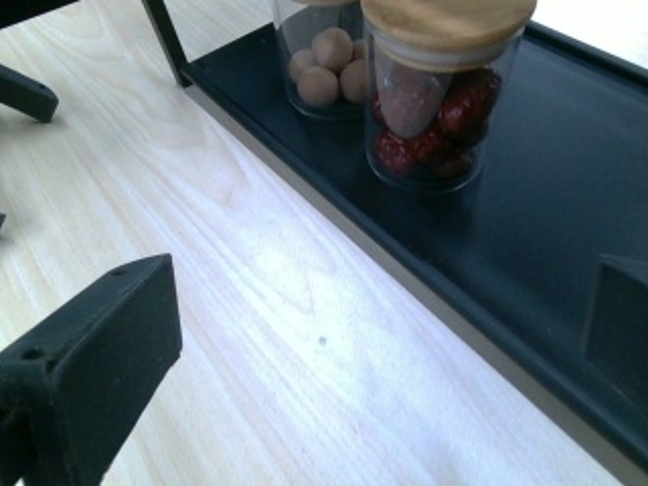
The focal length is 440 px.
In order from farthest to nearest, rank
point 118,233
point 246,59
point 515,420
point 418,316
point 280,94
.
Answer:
point 246,59, point 280,94, point 118,233, point 418,316, point 515,420

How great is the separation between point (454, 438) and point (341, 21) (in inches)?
7.61

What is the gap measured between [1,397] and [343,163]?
0.199 meters

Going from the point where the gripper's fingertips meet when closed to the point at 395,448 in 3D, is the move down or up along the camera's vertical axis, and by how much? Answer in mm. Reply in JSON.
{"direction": "down", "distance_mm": 72}

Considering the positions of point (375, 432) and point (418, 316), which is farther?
point (418, 316)

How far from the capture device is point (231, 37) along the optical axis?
0.338m

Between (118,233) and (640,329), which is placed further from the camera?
(118,233)

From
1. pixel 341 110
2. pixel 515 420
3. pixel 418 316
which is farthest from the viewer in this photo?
pixel 341 110

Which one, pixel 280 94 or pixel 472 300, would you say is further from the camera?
pixel 280 94

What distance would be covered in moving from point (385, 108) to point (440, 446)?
0.468ft

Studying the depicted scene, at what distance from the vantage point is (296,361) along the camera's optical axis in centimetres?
18.8

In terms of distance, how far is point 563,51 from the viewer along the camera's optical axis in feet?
0.932

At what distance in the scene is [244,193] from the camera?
9.67 inches

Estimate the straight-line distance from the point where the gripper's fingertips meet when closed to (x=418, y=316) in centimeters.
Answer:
9.2

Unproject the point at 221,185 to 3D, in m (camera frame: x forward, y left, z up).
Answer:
(0.251, 0.057, 0.033)

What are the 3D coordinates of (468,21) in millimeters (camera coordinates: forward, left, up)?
(155, -52, 79)

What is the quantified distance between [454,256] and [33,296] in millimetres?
203

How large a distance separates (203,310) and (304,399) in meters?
0.064

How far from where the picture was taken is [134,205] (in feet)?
0.809

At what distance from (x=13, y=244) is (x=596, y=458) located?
11.34 inches

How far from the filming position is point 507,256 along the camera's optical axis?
200 mm

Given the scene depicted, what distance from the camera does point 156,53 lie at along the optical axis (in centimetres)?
33.4

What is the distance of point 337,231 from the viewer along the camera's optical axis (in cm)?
22.6

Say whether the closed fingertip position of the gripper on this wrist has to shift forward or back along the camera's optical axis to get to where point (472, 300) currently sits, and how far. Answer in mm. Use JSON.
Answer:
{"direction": "forward", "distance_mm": 74}

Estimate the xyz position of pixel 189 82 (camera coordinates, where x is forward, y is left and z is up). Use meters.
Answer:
(0.305, 0.092, 0.110)

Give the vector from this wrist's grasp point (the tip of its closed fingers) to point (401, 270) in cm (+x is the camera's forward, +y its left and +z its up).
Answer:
(9.8, -2.4, -0.7)

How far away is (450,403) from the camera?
17.3 cm
